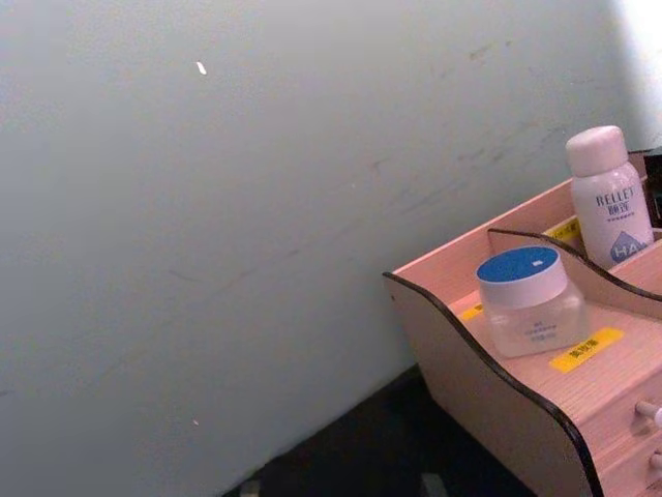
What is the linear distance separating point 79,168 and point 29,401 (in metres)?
0.22

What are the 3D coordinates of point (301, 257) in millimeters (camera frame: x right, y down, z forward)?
(-33, 16, 434)

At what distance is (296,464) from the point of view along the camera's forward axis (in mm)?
444

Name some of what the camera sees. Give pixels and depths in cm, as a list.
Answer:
- facial cleanser (609, 197): 36.5 cm
- watermelon frost (528, 301): 33.3 cm

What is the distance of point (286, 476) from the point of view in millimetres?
436

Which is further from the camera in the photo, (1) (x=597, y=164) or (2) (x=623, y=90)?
(2) (x=623, y=90)

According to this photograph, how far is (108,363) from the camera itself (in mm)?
386

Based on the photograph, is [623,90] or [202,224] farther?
[623,90]

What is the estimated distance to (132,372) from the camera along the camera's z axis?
0.39m

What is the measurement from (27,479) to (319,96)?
0.46 metres

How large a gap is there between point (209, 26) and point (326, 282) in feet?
0.90

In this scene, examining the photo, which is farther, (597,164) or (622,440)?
(597,164)

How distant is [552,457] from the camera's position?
0.879 ft

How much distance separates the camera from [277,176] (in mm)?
412

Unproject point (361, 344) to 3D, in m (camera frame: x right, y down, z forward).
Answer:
(0.033, 0.118, 0.474)

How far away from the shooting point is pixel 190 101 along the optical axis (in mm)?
377

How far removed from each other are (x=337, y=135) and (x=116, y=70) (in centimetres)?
21.1

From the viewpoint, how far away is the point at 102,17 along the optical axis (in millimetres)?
346
